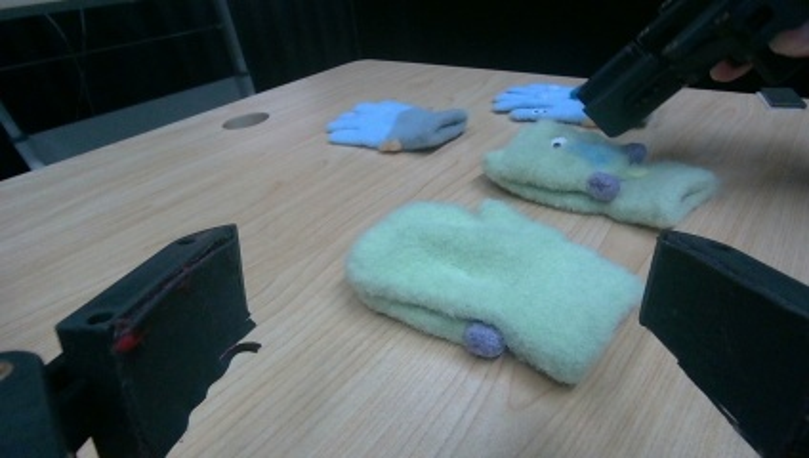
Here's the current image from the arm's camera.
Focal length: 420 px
(1) How wide does the fuzzy pale-green wool glove @ (479, 275) measure, in centimetres? A rough figure will do.
Solution: 11
(2) What's the depth of the fuzzy green glove @ (582, 174) in this frame, in centimetres? A rough figure will do.
Solution: 22
